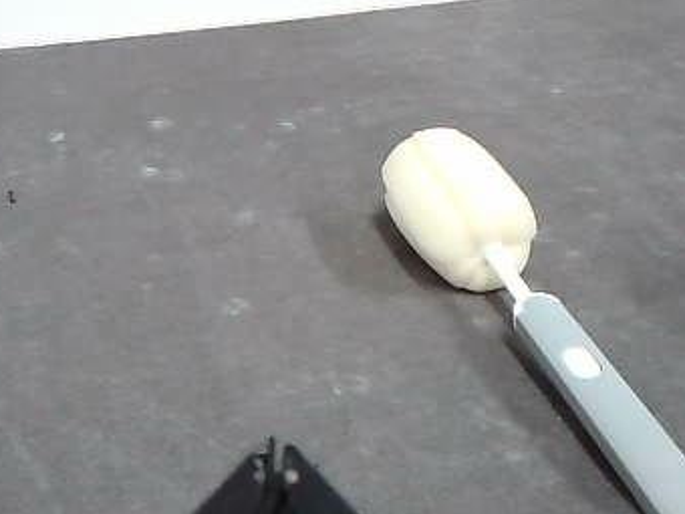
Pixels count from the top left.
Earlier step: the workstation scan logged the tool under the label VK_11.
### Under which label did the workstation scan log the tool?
VK_11

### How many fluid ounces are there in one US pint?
16 fluid ounces

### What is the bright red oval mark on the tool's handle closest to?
The mark is white, not red; it's near the handle's head end.

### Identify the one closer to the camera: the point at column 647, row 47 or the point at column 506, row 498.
The point at column 506, row 498

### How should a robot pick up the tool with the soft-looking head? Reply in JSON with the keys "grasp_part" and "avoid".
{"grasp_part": "handle", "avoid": "squeezing the head"}

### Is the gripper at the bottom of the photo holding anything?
No, the gripper isn't holding anything.

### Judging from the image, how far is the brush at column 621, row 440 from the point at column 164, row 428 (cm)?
15.5 cm

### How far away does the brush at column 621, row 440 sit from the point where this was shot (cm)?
29.9 cm

